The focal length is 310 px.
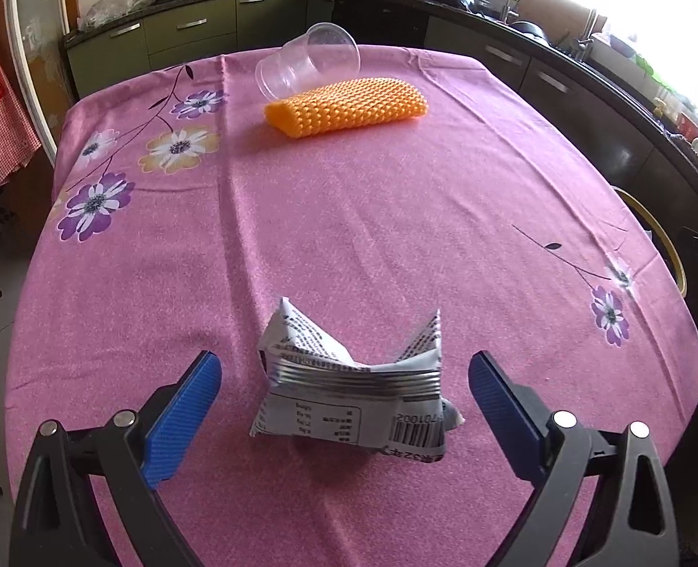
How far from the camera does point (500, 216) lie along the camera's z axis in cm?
19.9

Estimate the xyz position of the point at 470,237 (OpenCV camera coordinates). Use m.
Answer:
(0.077, -0.029, 0.183)

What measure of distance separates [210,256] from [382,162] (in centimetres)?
13.8

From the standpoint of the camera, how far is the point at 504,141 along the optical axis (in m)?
0.268

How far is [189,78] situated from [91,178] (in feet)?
0.579

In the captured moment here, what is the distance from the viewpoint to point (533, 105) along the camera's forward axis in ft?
2.099

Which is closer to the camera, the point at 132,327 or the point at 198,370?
the point at 198,370

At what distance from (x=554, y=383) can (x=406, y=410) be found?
0.346 feet

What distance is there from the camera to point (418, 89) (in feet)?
1.028

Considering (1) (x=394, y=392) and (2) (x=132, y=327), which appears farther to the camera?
(2) (x=132, y=327)

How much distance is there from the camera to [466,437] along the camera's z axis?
119mm

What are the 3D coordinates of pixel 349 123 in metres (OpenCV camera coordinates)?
(0.001, -0.128, 0.225)

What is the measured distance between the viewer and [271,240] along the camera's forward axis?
16.5 cm

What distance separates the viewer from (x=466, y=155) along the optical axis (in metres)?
0.237

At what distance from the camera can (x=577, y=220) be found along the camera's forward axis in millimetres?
215

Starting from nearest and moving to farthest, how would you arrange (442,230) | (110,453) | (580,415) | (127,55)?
(110,453) < (580,415) < (442,230) < (127,55)

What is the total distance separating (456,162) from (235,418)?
0.235m

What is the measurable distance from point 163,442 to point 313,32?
0.331 metres

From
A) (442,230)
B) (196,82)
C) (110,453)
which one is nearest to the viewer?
(110,453)

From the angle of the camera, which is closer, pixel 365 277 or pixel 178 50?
pixel 365 277

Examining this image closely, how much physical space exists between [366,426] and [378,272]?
0.086 metres

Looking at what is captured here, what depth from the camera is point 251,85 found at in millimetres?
276

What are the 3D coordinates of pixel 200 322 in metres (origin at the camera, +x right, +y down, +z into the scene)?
(-0.070, 0.019, 0.134)
